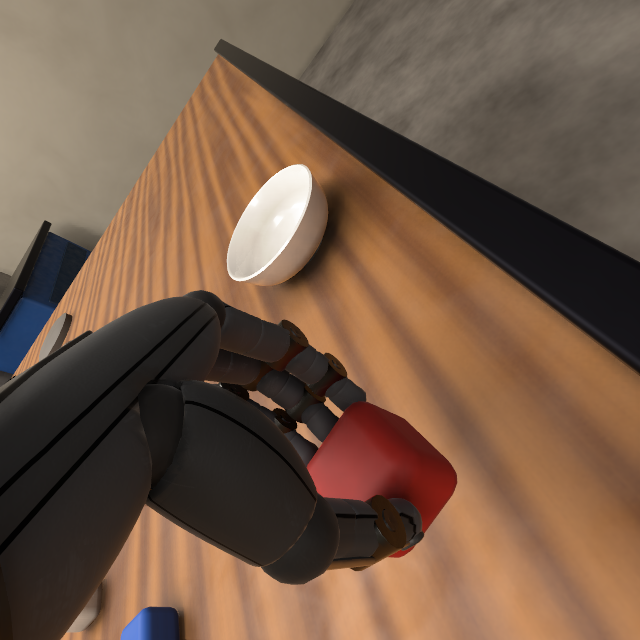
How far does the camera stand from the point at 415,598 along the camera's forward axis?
0.224 metres

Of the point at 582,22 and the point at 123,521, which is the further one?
the point at 582,22

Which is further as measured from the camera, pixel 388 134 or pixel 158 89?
pixel 158 89

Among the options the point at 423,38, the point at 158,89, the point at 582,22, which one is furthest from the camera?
the point at 158,89

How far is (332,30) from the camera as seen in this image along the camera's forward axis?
119.65 inches

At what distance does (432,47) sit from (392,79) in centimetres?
22.6

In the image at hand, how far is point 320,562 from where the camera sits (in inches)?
3.46

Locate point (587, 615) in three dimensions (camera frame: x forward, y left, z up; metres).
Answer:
(0.173, -0.106, -0.117)

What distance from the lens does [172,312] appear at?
3.96 inches

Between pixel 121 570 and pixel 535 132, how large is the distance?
1.505 metres

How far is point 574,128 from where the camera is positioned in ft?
4.099

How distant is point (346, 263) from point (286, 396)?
0.792 ft

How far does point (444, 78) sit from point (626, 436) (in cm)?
198.6

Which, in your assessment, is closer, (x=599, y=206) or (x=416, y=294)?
(x=416, y=294)

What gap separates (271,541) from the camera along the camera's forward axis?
82mm

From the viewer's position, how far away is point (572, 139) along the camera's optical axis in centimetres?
123.9

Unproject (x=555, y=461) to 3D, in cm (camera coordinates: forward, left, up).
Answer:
(20.3, -11.0, -6.6)

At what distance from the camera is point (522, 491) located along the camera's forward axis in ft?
0.683

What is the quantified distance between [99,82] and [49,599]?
344.6 centimetres

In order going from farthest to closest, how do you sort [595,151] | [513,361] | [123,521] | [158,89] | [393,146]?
1. [158,89]
2. [595,151]
3. [393,146]
4. [513,361]
5. [123,521]

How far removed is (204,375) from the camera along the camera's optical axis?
10.0 centimetres

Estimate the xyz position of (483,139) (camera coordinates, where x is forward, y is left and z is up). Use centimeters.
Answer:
(150.3, -56.3, 62.1)

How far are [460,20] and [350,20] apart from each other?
1.242 meters
